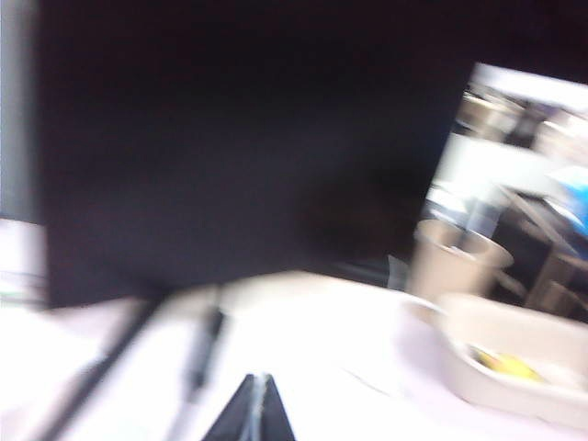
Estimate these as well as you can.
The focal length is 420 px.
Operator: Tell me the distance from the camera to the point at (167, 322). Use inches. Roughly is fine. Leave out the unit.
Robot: 15
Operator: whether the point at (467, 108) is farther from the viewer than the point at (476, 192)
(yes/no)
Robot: no
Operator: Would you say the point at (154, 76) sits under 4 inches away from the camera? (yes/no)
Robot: no
